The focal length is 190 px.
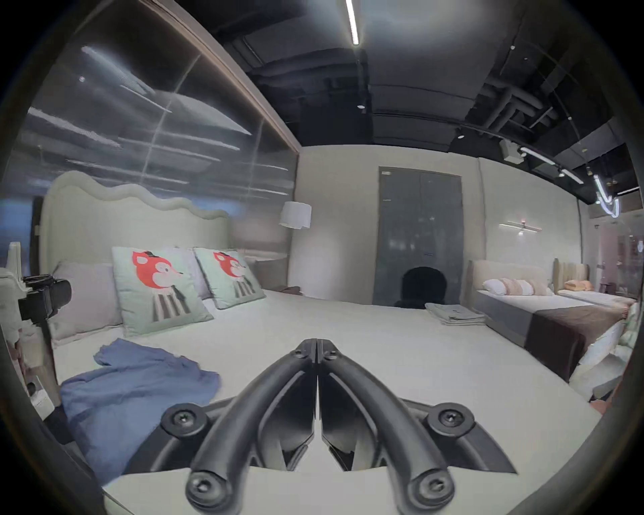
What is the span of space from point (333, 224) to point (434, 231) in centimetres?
159.6

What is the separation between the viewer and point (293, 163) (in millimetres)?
2975

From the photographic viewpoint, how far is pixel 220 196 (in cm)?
152.1

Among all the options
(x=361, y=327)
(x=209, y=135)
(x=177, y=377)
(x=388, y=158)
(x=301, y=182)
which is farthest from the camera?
(x=301, y=182)

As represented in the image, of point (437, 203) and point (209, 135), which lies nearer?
point (209, 135)

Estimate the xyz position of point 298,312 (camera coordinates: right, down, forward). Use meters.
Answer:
(-0.130, 0.298, 1.019)

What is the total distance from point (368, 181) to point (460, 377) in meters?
2.916

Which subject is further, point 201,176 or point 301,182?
point 301,182

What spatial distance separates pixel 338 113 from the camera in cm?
292.6

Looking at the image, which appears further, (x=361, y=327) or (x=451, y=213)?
(x=451, y=213)

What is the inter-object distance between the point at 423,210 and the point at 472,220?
89.6 cm

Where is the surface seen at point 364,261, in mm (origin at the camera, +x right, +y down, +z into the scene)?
(639, 49, 2849)

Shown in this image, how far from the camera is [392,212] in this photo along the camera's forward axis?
108.04 inches

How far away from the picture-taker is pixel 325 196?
2991 millimetres

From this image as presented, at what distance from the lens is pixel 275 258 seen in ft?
8.754

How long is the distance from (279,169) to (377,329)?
2541 mm

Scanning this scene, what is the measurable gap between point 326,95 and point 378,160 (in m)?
1.590

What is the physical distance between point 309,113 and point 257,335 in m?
3.986

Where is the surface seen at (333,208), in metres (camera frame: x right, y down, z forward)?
(0.179, -0.796, 2.959)

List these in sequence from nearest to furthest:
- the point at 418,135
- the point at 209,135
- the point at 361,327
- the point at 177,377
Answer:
1. the point at 177,377
2. the point at 361,327
3. the point at 209,135
4. the point at 418,135

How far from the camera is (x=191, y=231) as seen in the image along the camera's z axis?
45.17 inches

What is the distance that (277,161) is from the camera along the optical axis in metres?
2.468

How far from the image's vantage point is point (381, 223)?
2.789 metres
